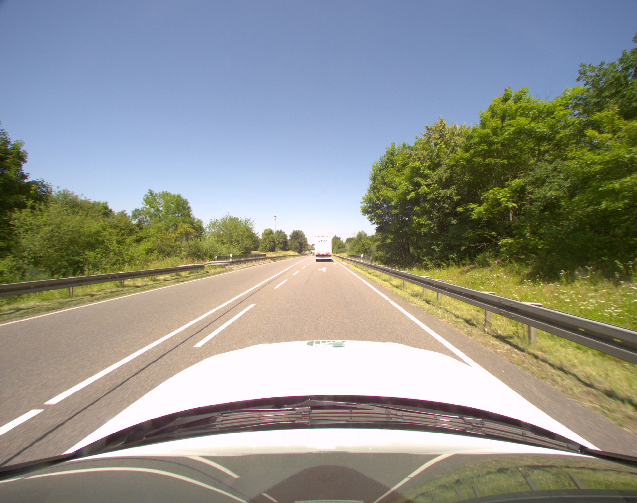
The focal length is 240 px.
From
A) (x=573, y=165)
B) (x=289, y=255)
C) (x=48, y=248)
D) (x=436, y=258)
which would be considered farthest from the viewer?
(x=289, y=255)

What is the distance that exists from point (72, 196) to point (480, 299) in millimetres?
35248

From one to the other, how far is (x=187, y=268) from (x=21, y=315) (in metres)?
8.33

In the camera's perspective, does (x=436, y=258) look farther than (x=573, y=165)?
Yes

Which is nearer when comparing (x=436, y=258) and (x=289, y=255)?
(x=436, y=258)

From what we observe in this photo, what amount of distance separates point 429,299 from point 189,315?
662 centimetres

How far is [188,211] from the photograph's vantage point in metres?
38.2

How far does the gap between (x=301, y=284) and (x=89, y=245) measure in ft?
39.8

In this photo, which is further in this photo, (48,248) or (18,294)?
(48,248)

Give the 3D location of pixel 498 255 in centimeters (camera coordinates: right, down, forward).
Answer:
(894, 28, 1214)

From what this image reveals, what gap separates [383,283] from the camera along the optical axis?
1074 centimetres

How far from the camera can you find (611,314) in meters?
4.95

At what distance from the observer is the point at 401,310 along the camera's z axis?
6.06 metres

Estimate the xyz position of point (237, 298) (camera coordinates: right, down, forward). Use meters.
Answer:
(-2.78, 1.57, 7.78)

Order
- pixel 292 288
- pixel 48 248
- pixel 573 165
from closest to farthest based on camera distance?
pixel 573 165, pixel 292 288, pixel 48 248

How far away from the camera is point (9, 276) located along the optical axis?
9059 mm

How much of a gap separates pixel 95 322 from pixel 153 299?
100 inches

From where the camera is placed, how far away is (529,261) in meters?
8.63

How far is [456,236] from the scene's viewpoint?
46.1ft

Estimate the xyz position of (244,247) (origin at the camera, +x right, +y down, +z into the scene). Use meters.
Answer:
(-12.77, -0.45, 38.71)

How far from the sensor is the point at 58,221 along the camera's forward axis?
11786 mm

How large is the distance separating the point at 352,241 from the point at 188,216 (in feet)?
112

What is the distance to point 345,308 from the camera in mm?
6350
